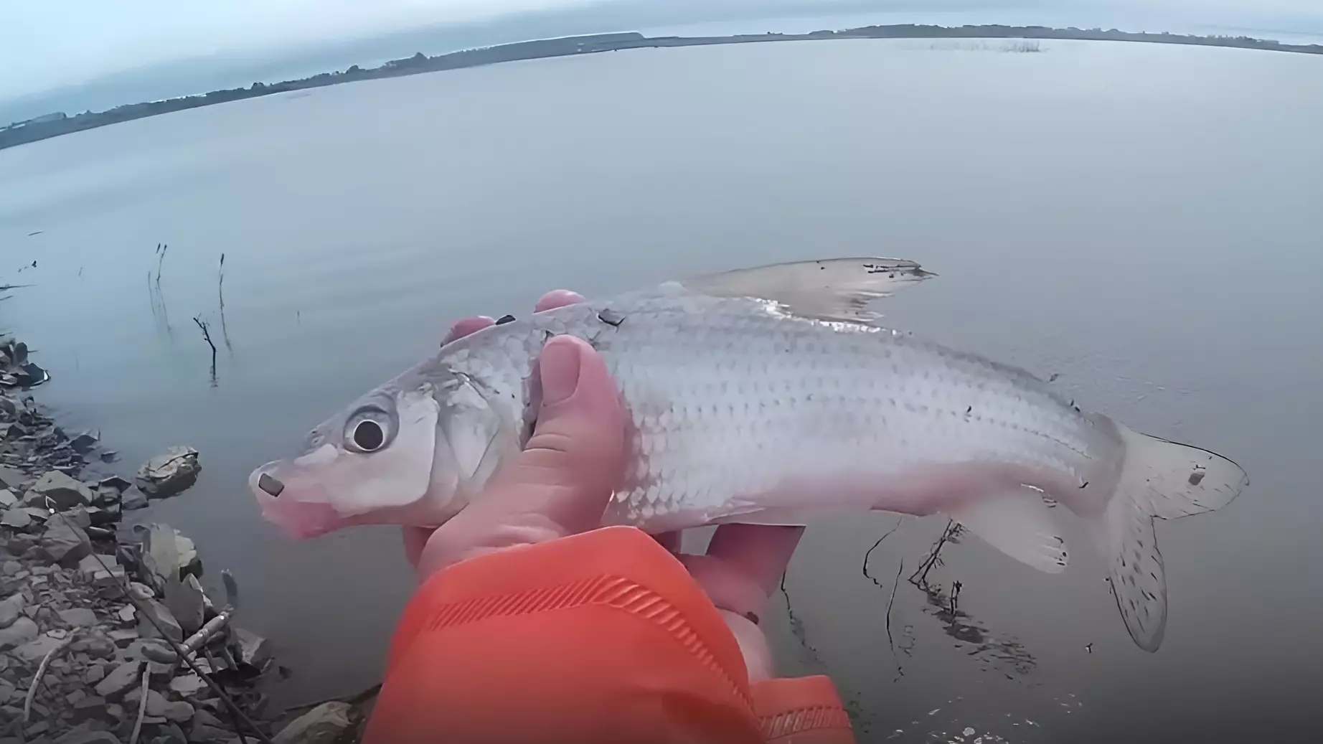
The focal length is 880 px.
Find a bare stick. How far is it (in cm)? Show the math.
Location: (42, 674)
Edges: (23, 722), (70, 634)
Apparent size = √((70 − 23)² + (722 − 634)²) = 100 px
Actual size ≈ 17.0 cm
Distance = focal length × actual size ÷ apparent size = 880 × 17.0 ÷ 100 = 149.6 cm
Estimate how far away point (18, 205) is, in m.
2.16
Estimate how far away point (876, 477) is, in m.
1.45
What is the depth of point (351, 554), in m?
2.05
